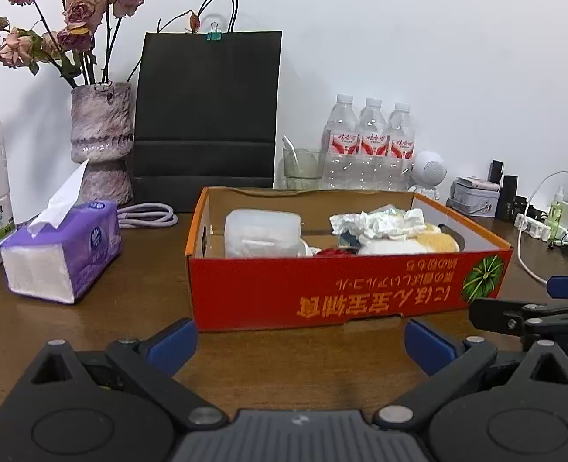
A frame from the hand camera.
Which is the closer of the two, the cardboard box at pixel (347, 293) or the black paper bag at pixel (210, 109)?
cardboard box
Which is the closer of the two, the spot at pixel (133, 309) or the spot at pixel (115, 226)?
spot at pixel (133, 309)
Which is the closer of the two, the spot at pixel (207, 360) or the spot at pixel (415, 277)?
spot at pixel (207, 360)
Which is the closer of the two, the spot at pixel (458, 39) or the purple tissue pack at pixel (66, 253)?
purple tissue pack at pixel (66, 253)
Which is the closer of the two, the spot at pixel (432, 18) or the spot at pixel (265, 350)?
spot at pixel (265, 350)
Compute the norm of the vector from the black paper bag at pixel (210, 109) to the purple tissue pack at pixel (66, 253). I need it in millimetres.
362
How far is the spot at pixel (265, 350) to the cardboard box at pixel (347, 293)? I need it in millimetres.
83
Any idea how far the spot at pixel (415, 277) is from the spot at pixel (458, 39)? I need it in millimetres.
666
